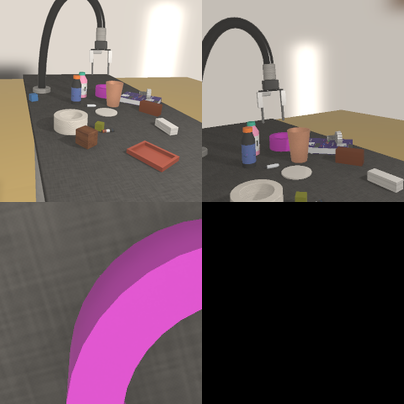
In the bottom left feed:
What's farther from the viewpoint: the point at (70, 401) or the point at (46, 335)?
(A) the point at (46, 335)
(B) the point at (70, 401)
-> A
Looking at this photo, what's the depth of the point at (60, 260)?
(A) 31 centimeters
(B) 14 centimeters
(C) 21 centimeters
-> C
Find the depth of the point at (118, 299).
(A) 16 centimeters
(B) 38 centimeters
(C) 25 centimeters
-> A
